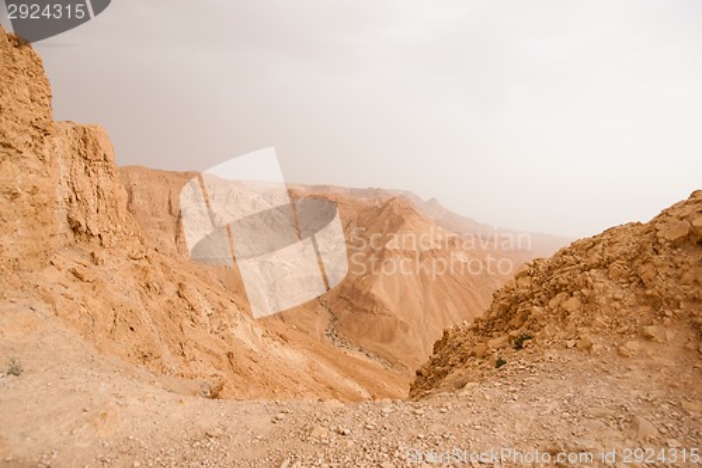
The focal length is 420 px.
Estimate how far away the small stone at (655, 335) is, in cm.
521.5
